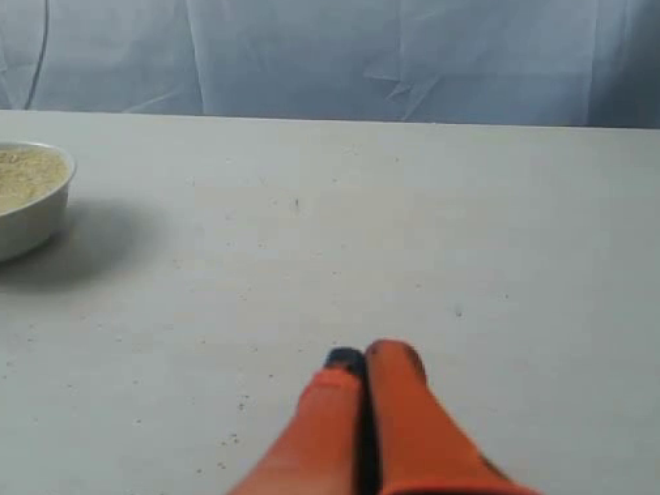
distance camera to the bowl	427 mm
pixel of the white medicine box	no white medicine box in this image
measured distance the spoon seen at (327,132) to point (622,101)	can't see any spoon
